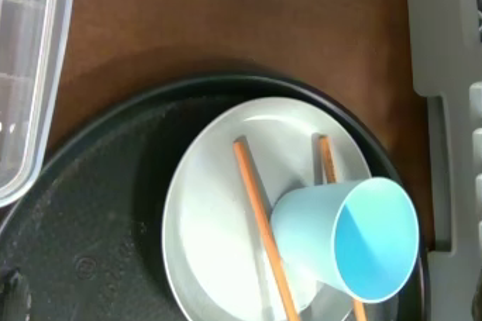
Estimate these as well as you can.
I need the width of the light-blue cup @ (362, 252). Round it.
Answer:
Around 10 centimeters across.
